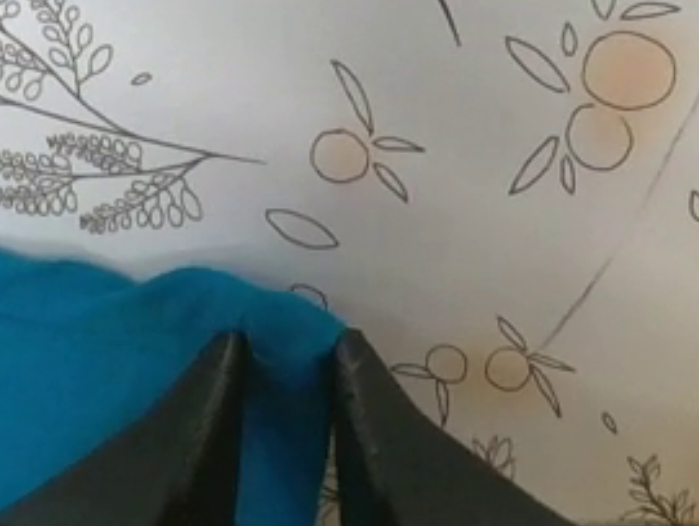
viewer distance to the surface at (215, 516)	4.3 inches.
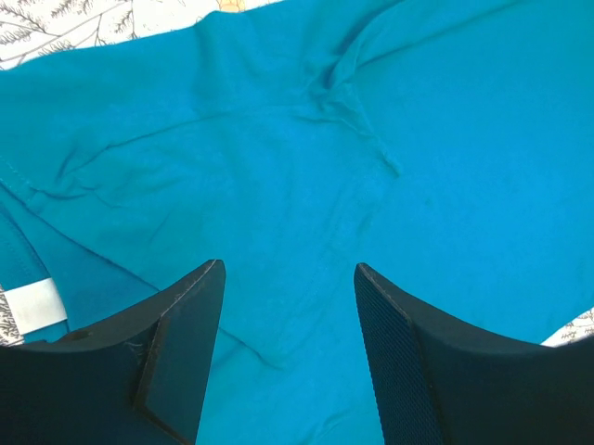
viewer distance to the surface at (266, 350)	9.8 inches.
